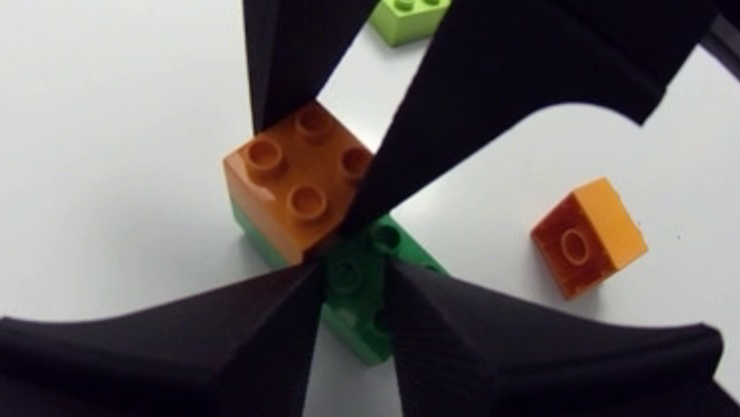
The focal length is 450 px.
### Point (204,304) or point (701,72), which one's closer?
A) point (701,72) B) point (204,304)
B

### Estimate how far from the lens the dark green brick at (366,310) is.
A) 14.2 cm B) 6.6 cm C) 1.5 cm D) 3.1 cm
A

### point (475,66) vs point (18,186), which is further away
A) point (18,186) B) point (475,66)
A

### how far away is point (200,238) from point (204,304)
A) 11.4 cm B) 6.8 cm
B

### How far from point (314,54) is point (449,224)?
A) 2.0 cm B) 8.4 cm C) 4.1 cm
B

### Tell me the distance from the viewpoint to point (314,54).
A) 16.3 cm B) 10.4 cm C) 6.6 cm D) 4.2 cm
B

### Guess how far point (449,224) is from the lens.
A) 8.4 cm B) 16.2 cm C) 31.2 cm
B

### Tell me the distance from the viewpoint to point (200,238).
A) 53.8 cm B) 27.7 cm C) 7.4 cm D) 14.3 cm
D

